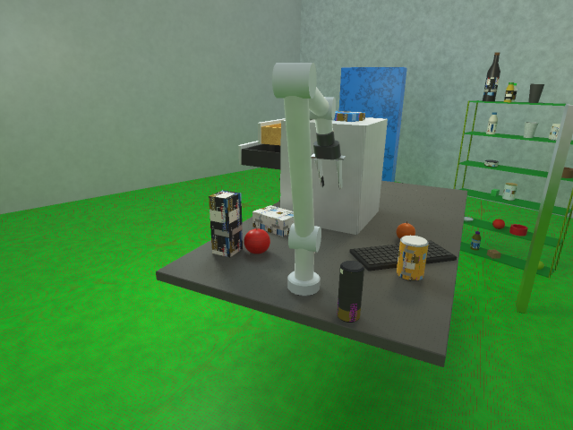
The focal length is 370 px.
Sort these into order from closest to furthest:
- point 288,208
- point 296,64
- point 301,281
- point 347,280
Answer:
1. point 296,64
2. point 347,280
3. point 301,281
4. point 288,208

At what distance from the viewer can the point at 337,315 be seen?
0.857m

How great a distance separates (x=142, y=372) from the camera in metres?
1.582

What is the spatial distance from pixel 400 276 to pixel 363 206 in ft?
1.224

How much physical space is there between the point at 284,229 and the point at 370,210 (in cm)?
37.2

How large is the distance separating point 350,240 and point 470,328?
105.5 centimetres

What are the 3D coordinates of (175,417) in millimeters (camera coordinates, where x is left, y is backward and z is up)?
(407, -1368, -746)

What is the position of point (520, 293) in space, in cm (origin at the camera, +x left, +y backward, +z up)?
(-126.8, -201.3, -42.4)

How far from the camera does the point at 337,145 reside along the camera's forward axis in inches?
44.03

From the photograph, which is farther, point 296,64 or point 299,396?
point 299,396

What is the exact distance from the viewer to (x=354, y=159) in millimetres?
1262

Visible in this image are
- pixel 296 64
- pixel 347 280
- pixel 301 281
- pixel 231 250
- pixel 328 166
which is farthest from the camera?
pixel 328 166

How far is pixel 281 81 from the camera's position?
68.3 centimetres

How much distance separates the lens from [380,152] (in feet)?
4.790

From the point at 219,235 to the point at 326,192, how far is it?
430 millimetres

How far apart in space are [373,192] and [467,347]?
92.9cm

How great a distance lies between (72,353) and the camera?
168.6 centimetres

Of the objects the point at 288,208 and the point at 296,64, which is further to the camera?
the point at 288,208

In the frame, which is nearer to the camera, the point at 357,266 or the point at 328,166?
the point at 357,266

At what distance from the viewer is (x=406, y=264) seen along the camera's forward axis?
39.97 inches

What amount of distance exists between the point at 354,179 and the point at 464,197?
82.0cm

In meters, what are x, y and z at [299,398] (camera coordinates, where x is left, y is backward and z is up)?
(-0.051, -1.460, -0.719)

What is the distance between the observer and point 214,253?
46.30 inches
